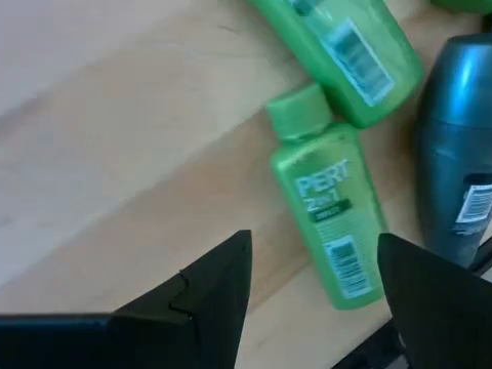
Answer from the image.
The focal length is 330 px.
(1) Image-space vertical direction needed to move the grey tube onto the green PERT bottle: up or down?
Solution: down
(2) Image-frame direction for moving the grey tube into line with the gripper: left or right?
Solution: left
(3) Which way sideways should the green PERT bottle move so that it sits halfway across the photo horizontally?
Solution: left
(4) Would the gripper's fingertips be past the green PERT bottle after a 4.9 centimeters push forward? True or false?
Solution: true
